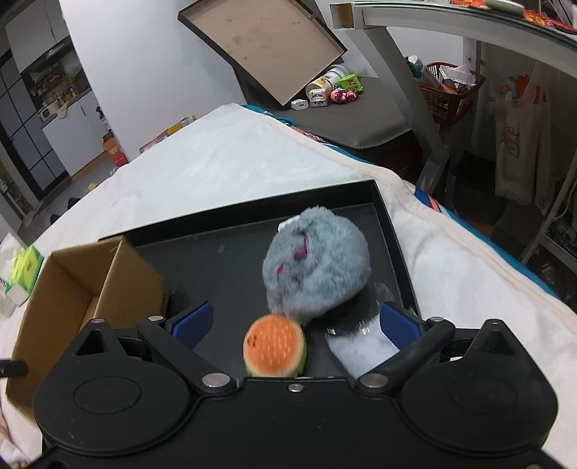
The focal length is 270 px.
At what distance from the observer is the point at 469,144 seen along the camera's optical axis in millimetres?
632

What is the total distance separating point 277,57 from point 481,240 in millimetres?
695

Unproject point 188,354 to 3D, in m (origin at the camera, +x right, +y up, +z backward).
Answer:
(-0.030, -0.033, -0.066)

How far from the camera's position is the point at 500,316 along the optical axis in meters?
0.18

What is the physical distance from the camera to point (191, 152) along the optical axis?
1.785ft

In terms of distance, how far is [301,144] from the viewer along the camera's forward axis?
437 millimetres

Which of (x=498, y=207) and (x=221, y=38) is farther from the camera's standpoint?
(x=221, y=38)

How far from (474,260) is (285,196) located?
21.8 cm

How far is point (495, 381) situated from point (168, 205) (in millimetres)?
479

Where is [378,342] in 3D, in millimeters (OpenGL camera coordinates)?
(62, -78, -182)

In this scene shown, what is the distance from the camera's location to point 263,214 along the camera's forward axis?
0.32 metres

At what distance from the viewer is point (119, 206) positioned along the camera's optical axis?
19.08 inches

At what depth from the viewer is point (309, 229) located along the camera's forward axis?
19.5 cm

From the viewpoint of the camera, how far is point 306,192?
0.990 feet

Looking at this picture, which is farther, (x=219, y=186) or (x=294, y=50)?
(x=294, y=50)

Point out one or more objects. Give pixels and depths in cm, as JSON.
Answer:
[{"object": "box", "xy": [87, 285], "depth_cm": 26.7}, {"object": "burger plush", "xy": [274, 345], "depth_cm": 19.8}, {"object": "grey plush", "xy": [317, 269], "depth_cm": 19.1}]

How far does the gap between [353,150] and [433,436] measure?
0.47 m
